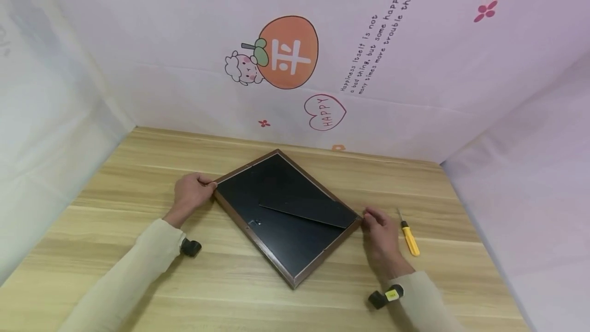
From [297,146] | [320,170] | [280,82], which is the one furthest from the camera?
[297,146]

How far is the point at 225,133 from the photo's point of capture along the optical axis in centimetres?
67.5

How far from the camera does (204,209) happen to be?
0.521 meters

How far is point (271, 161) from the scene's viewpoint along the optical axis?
0.623m

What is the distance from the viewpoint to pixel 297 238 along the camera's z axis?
493 mm

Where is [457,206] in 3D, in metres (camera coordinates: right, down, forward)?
(0.484, 0.132, 0.632)

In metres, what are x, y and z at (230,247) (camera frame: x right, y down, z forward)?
(-0.125, 0.194, 0.467)

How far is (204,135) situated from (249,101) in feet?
0.715

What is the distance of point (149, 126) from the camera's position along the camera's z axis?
67.5cm

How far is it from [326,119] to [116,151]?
581 mm

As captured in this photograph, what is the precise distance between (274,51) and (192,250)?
0.472 meters

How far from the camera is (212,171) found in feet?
1.865

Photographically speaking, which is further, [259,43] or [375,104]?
[375,104]

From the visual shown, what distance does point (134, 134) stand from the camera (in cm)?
65.5

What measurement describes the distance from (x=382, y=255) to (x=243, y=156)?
43.4 cm

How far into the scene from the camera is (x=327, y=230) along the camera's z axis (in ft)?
1.686

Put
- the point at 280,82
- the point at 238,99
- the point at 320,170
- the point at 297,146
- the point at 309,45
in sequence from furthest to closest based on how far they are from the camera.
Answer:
1. the point at 297,146
2. the point at 320,170
3. the point at 238,99
4. the point at 280,82
5. the point at 309,45

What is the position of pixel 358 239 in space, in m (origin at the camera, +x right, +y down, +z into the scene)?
(0.166, 0.198, 0.527)

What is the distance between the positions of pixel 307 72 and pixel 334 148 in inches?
12.19

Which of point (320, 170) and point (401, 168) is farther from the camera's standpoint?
point (401, 168)

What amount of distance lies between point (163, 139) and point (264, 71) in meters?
0.394

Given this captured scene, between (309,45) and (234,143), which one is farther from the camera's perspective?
(234,143)

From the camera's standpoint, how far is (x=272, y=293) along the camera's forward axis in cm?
42.3
